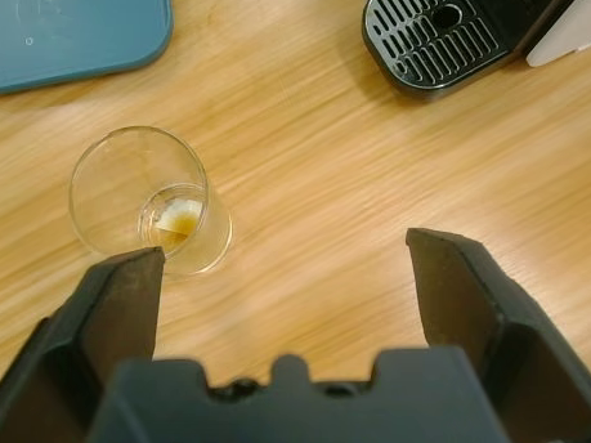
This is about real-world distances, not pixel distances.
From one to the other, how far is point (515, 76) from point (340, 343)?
0.227m

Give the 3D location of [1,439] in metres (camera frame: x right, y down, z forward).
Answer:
(-0.047, 0.035, 0.056)

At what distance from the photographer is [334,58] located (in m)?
0.299

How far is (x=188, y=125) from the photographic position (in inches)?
11.44

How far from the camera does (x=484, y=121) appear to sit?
0.285 m

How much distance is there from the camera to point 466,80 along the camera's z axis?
275 mm

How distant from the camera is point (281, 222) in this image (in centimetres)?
27.3

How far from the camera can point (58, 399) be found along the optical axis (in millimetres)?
71

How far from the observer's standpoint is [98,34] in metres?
0.305

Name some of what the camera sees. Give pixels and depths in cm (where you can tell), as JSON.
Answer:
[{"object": "coffee", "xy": [175, 216], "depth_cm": 27.5}, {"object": "blue tray", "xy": [59, 0], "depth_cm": 31.3}, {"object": "glass tumbler", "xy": [151, 201]}]

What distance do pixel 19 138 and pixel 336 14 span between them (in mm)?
253

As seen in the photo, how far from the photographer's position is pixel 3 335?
0.851 ft

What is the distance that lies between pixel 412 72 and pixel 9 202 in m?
0.301

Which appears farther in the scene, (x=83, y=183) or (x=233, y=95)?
(x=233, y=95)

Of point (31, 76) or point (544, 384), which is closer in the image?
point (544, 384)

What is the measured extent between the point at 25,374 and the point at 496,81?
32.3 cm

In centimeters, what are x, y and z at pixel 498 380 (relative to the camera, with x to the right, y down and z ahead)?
(4.4, 3.4, 7.9)

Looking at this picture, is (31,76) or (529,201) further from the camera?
(31,76)
